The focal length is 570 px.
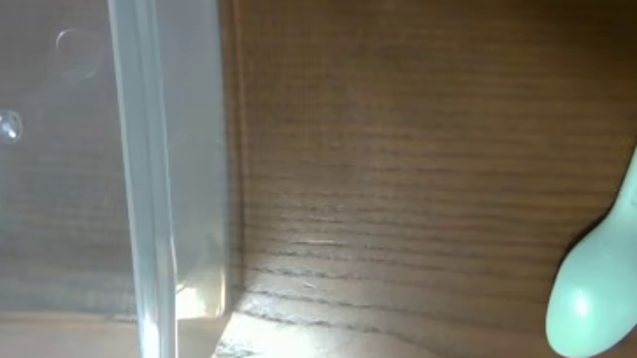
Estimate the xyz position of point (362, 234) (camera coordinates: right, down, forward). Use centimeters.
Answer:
(1.7, 2.1, 21.4)

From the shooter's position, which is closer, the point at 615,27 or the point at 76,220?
the point at 615,27

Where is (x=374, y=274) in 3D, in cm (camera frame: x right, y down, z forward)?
(2.2, 3.7, 21.6)

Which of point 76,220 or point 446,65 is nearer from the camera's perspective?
point 446,65

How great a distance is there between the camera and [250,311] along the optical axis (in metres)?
0.22

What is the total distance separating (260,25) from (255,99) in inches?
1.01

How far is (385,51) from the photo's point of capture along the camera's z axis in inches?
7.98

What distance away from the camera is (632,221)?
198mm

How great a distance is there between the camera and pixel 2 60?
218 mm

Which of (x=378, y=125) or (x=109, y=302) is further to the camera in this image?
(x=109, y=302)

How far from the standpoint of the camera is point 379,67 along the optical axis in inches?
8.03

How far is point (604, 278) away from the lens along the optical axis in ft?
0.66

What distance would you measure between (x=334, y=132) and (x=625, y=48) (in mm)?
102

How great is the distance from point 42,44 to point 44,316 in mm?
109

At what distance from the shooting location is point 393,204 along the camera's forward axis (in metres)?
0.21

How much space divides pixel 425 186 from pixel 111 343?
143 millimetres

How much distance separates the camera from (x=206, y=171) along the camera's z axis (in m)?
0.22

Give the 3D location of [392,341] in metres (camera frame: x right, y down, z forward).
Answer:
(0.029, 0.064, 0.219)

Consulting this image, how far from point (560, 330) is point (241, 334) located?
0.404 ft

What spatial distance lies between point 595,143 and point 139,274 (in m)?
0.17

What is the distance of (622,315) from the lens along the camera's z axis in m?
0.20
